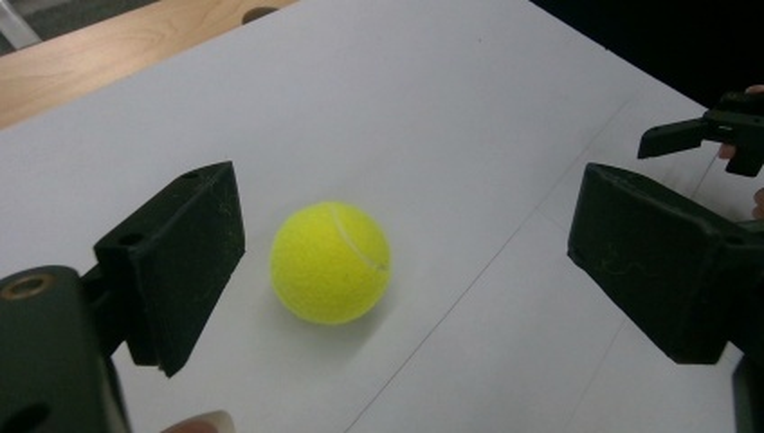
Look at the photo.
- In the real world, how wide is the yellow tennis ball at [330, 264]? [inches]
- 2.4 inches
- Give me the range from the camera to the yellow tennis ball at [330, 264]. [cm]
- 18.7 centimetres
